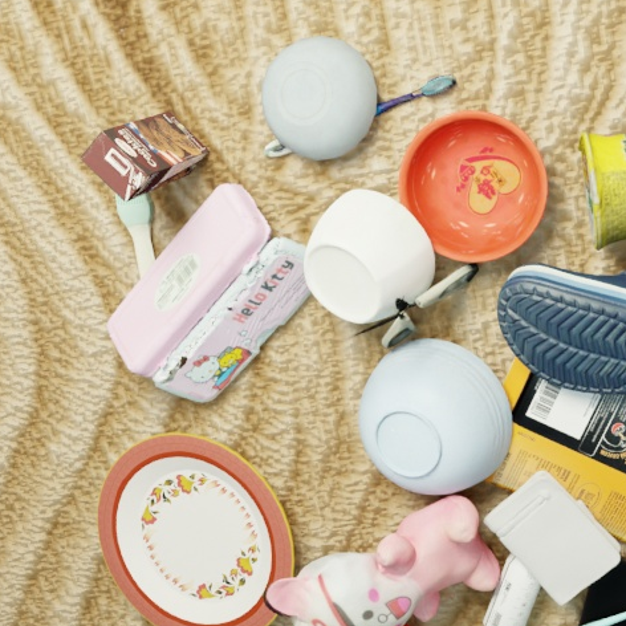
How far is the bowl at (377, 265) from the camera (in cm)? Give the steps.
Edge pixels: (367, 189), (367, 324)
Physical span across the line of sight: about 11.9 cm
Apparent span = 324 - 189 = 135 px
Focal length: about 1220 px
Depth = focal length * physical span / apparent span = 1220 * 11.9 / 135 = 107.5 cm
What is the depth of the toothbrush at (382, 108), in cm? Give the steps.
Edge pixels: (264, 153), (455, 79)
Physical span across the line of sight: about 18.1 cm
Apparent span = sqrt((455 - 264)^2 + (153 - 79)^2) = 205 px
Depth = focal length * physical span / apparent span = 1220 * 18.1 / 205 = 107.7 cm
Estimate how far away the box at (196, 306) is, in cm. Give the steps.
Edge pixels: (265, 218), (130, 371)
Physical span across the line of sight: about 19.3 cm
Apparent span = sqrt((265 - 130)^2 + (371 - 218)^2) = 204 px
Depth = focal length * physical span / apparent span = 1220 * 19.3 / 204 = 115.4 cm
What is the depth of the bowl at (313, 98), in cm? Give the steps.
Edge pixels: (320, 35), (320, 161)
Physical span across the line of sight: about 10.9 cm
Apparent span = 161 - 35 = 126 px
Depth = focal length * physical span / apparent span = 1220 * 10.9 / 126 = 105.5 cm
